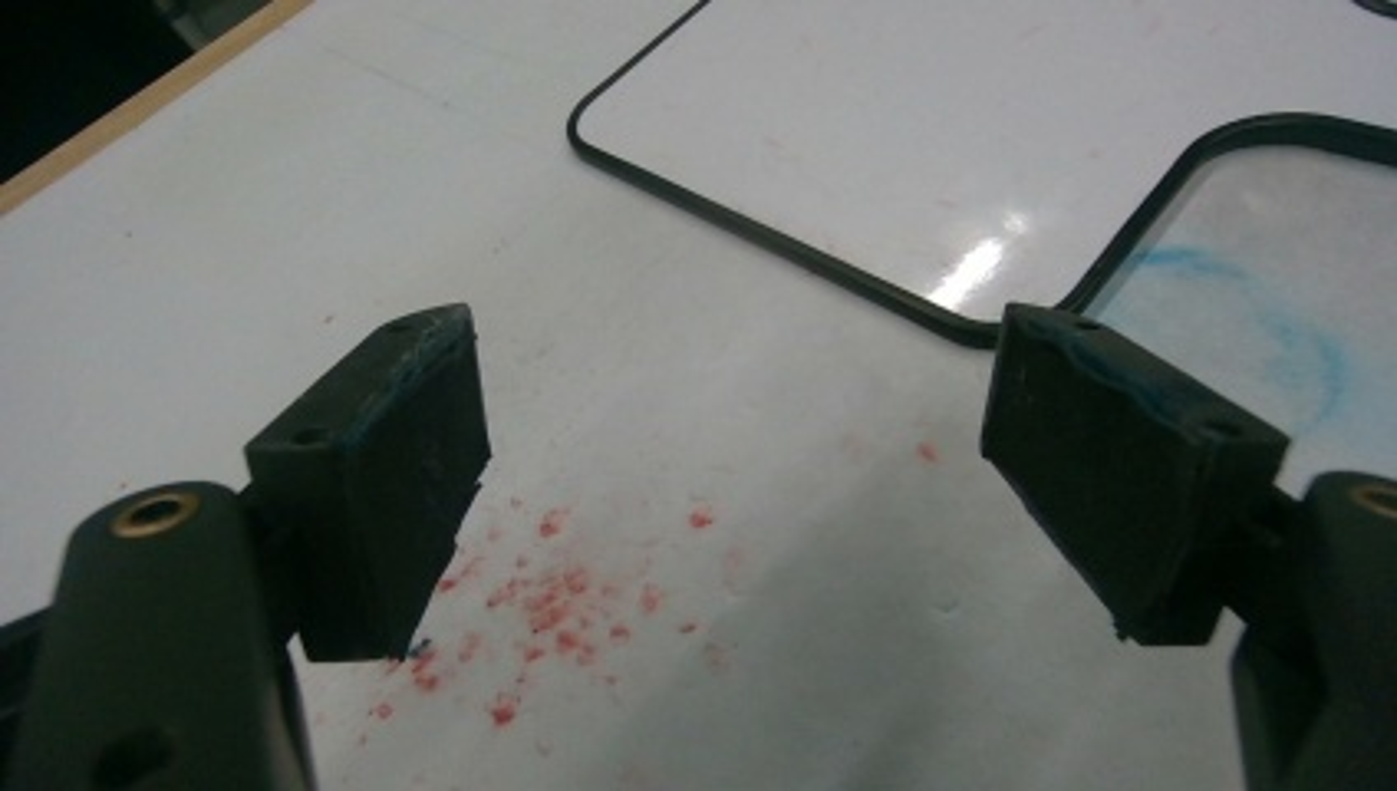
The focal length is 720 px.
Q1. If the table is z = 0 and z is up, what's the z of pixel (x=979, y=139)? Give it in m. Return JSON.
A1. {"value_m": 0.000}

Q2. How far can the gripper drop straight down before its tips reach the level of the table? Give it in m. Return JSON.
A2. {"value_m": 0.041}

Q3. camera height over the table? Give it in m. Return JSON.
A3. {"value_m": 0.127}

